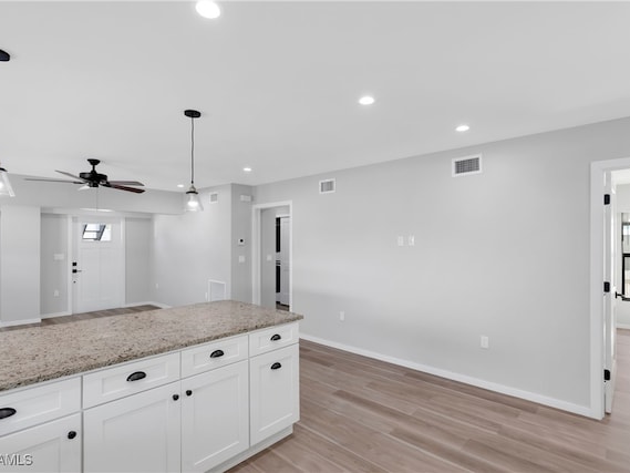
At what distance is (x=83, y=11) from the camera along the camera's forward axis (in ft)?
4.85

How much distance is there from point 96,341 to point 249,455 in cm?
133

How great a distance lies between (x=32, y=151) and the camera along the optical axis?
12.2 feet

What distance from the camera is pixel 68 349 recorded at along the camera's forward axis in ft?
5.92

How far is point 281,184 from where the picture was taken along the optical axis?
561cm

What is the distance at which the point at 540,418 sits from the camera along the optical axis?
2933 mm

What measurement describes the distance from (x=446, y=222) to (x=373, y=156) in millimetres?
1157

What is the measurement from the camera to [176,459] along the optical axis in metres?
1.96

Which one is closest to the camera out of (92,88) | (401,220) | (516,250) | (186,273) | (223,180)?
(92,88)

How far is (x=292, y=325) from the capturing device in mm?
2697

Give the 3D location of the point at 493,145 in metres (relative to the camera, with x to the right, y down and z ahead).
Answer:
(1.84, -0.94, 3.49)

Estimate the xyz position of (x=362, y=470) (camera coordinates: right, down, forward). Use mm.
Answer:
(320, 1577, 2275)

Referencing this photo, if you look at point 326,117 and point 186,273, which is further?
point 186,273

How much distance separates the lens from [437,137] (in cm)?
337

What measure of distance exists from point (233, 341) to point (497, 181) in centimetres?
298

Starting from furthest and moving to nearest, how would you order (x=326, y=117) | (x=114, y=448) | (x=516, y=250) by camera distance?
(x=516, y=250), (x=326, y=117), (x=114, y=448)

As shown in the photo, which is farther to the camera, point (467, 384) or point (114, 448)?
point (467, 384)

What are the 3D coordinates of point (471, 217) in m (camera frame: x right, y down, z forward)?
(1.67, -0.20, 3.63)

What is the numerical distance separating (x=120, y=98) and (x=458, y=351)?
13.0ft

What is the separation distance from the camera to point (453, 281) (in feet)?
12.3

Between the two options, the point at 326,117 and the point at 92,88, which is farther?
the point at 326,117

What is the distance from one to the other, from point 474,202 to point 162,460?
11.5 ft

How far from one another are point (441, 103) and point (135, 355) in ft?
8.59
